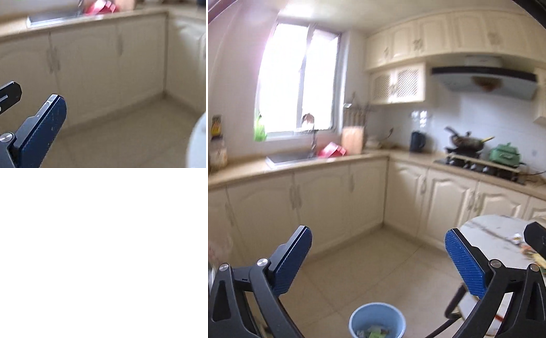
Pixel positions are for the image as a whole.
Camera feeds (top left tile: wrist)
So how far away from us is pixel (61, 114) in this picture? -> It's 11.5 centimetres away.
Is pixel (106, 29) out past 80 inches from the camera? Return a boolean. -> False
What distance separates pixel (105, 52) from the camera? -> It's 125.4 centimetres away.
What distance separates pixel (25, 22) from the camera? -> I'd estimate 114.9 centimetres.
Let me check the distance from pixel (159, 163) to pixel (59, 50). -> Roughly 92.9 centimetres.
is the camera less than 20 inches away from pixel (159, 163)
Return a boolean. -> False
